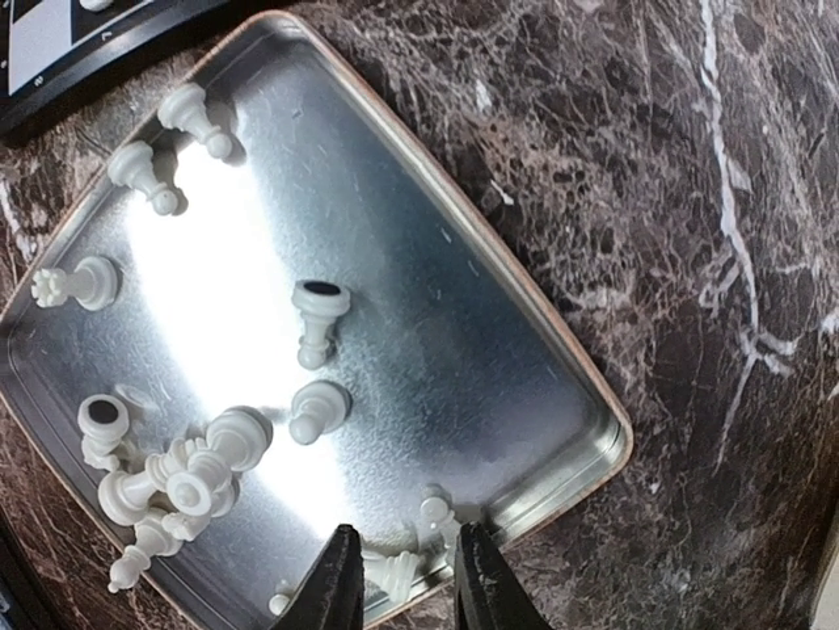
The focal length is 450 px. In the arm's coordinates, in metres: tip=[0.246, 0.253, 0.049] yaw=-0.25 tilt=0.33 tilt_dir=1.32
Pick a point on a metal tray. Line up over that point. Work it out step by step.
Metal tray: at (481, 399)
Going straight down, the gripper lands at: (409, 472)
Error right in the picture ≈ 0.021 m
Error up in the picture ≈ 0.023 m
Picture right, in the arm's axes = (cos(yaw), sin(yaw)) = (cos(-0.25), sin(-0.25)) = (0.969, -0.247)
Picture up, in the arm's axes = (-sin(yaw), cos(yaw)) = (0.247, 0.969)
Move = error right × picture right + error up × picture up = 0.021 × (0.969, -0.247) + 0.023 × (0.247, 0.969) = (0.026, 0.017) m
New position = tip + move = (0.246, 0.253) + (0.026, 0.017) = (0.272, 0.270) m
Length of the move = √(0.026² + 0.017²) = 0.031 m
Already lined up (within 0.02 m)? 0.031 ≥ 0.02, so no
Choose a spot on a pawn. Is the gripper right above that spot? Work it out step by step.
Pawn: at (129, 169)
Going straight down, the gripper lands at: (409, 472)
Error right in the picture ≈ -0.080 m
Error up in the picture ≈ 0.092 m
Picture right, in the arm's axes = (cos(yaw), sin(yaw)) = (cos(-0.25), sin(-0.25)) = (0.969, -0.247)
Picture up, in the arm's axes = (-sin(yaw), cos(yaw)) = (0.247, 0.969)
Move = error right × picture right + error up × picture up = -0.080 × (0.969, -0.247) + 0.092 × (0.247, 0.969) = (-0.055, 0.109) m
New position = tip + move = (0.246, 0.253) + (-0.055, 0.109) = (0.191, 0.362) m
Length of the move = √((-0.055)² + 0.109²) = 0.122 m
Lined up (within 0.02 m)? 0.122 ≥ 0.02, so no
